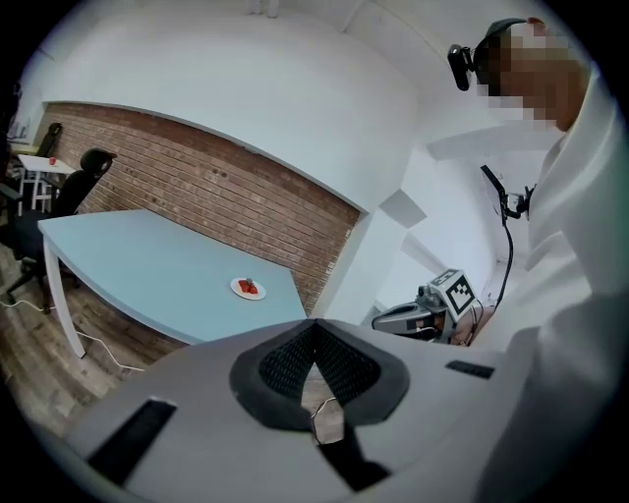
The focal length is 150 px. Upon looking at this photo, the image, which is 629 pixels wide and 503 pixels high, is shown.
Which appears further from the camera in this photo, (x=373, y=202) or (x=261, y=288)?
(x=373, y=202)

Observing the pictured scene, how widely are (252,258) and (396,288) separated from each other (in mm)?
1427

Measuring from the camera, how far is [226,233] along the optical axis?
0.957 metres

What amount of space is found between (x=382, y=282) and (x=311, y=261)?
0.632 meters

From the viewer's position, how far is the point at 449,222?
1503 millimetres

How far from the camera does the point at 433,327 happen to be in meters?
0.197

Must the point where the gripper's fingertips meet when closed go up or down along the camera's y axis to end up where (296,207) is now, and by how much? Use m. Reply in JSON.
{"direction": "up", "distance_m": 0.354}

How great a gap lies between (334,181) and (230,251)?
0.839m

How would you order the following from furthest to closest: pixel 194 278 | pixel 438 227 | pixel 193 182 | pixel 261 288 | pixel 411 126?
pixel 438 227
pixel 411 126
pixel 193 182
pixel 261 288
pixel 194 278

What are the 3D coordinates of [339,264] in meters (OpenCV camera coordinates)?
(0.195, 0.129, 1.185)

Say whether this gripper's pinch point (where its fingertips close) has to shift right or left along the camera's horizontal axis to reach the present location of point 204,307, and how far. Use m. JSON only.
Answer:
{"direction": "left", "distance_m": 0.334}

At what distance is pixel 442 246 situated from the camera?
5.052ft

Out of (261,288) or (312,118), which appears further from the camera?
(312,118)

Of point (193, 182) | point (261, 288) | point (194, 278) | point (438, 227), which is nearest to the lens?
point (194, 278)

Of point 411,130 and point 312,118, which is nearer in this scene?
point 312,118

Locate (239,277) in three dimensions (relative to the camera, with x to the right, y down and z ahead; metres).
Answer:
(-0.354, 0.134, 0.643)

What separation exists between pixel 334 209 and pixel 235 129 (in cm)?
89.4

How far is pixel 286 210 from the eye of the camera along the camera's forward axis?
1043 millimetres

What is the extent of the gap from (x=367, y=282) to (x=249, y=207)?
1.046 m

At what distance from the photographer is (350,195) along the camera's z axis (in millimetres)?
1020

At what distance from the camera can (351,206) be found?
1.178 metres

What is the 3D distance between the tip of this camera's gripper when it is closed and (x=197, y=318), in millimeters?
403

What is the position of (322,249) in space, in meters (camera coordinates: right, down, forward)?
(0.060, 0.002, 1.183)

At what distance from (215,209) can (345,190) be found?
36.20 inches

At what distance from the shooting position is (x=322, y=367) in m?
0.093

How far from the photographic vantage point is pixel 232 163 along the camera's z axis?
864 mm

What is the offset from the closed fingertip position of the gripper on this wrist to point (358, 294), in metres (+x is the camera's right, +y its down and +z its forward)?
(0.333, 0.309, 1.020)
